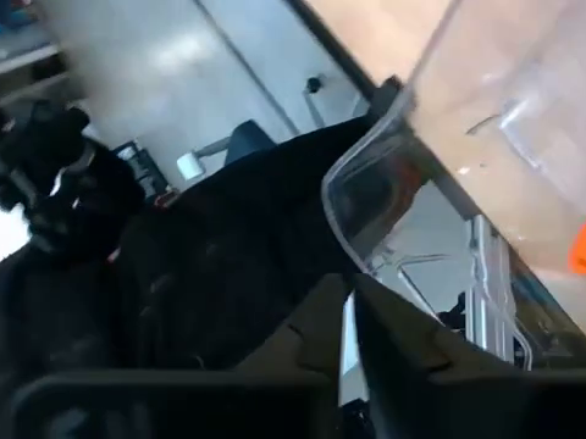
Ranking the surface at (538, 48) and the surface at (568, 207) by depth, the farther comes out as the surface at (568, 207).
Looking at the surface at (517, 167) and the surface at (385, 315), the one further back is the surface at (517, 167).
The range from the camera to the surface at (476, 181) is twenty-four centimetres.
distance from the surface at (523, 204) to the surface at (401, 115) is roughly ten centimetres
